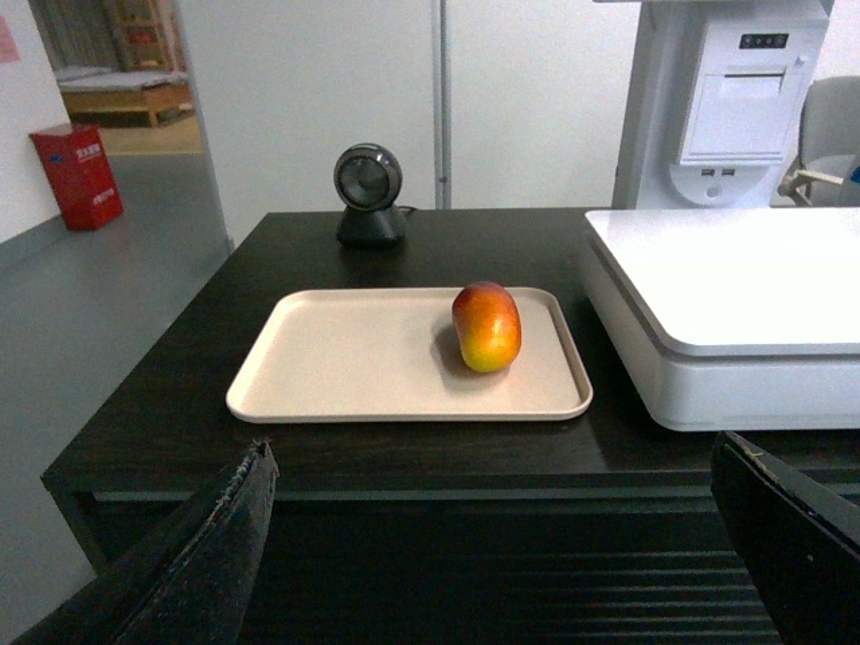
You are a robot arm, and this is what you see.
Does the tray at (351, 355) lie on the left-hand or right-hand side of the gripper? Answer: Left
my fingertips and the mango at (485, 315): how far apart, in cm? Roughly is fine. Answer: 37 centimeters
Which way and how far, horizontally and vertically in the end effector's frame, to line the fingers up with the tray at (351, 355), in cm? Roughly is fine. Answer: Left: 9 centimeters and down: 21 centimeters
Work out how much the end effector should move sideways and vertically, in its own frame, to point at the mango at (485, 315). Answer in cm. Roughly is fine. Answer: Right: 3 centimeters and down: 15 centimeters
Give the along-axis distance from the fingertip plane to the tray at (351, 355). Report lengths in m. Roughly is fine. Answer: 0.36 meters
